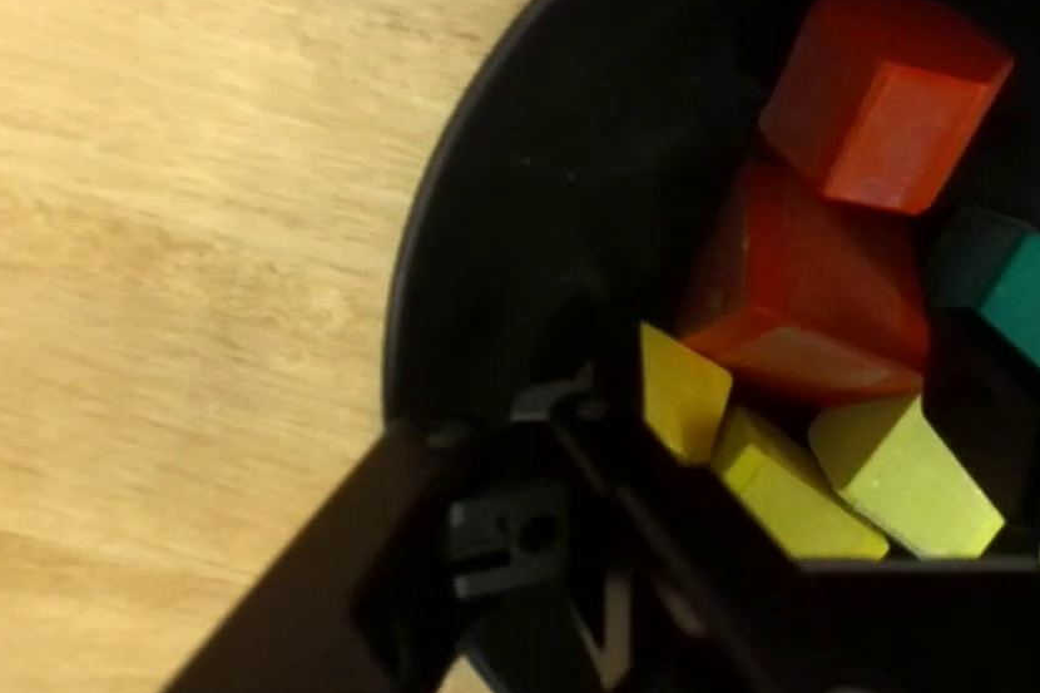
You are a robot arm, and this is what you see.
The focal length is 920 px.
Input: Trimming one side off the image so that the teal cube at 1000,272 stays in, which side goes, the right or left?
Output: left
Input: Scanning the photo from its right edge to its left, does the centre come before or after the teal cube at 1000,272?
Output: after
Input: Using screen coordinates where y increases downward, is the dy needed to move a cursor from the long red block at 895,74 to the brighter yellow cube at 900,479 positive or negative?
Output: positive
